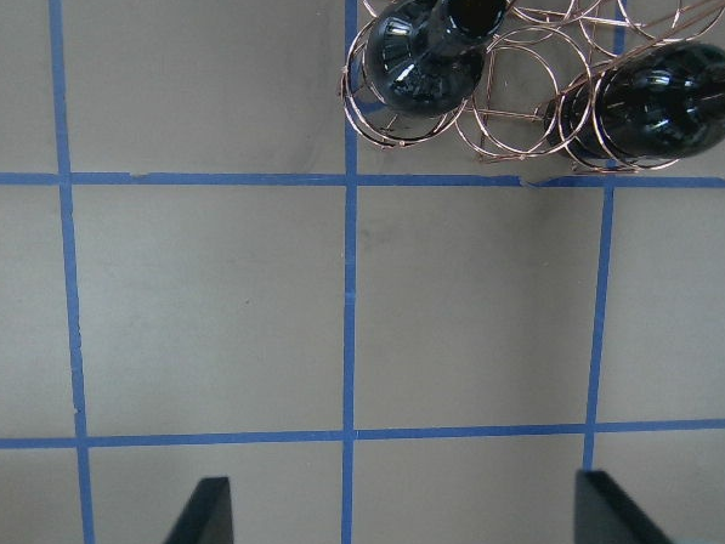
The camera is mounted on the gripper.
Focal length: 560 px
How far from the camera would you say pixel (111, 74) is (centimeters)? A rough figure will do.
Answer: 46 centimeters
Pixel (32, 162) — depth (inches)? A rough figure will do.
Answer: 19 inches
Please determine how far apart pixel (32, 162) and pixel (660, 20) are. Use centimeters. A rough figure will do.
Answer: 55 centimeters
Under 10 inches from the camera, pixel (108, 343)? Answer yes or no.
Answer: no
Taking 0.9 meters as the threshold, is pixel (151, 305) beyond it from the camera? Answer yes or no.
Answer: no
